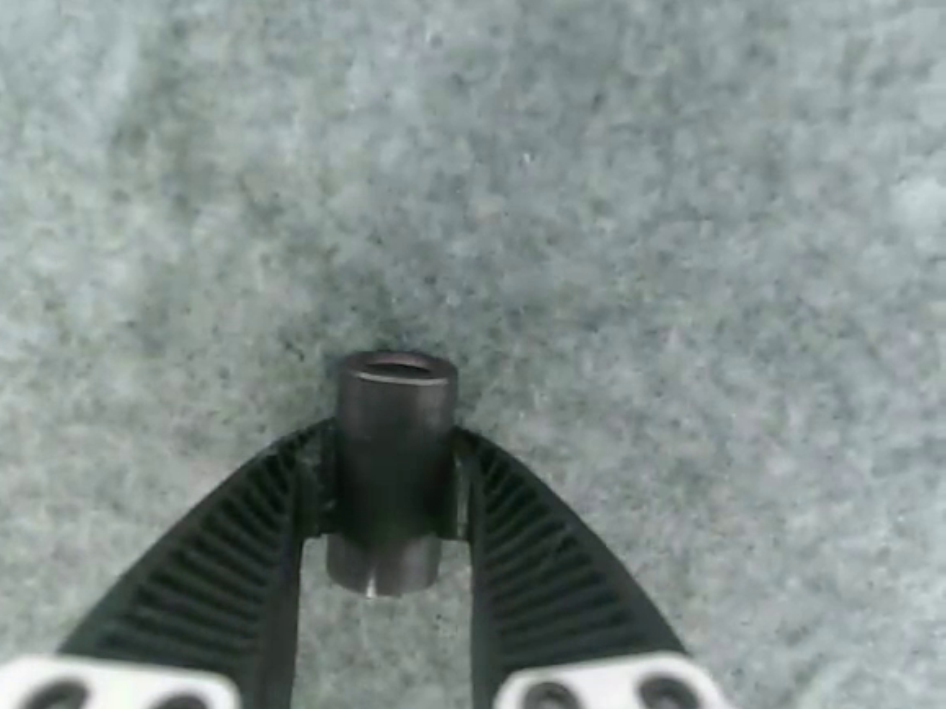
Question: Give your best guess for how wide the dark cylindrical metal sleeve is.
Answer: 0.7 inches

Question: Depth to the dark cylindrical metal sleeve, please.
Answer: 4.2 inches

